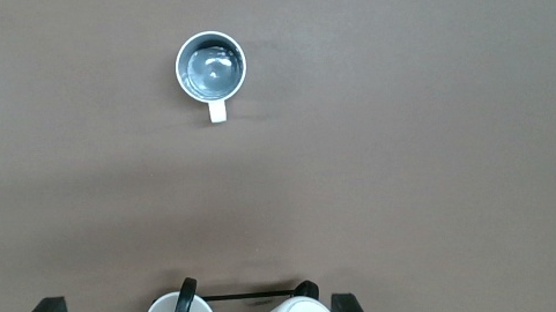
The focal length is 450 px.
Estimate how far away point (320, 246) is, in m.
0.636
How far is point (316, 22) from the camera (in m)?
0.601
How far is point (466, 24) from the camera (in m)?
0.598
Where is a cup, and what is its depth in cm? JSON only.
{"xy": [209, 64], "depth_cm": 58.3}
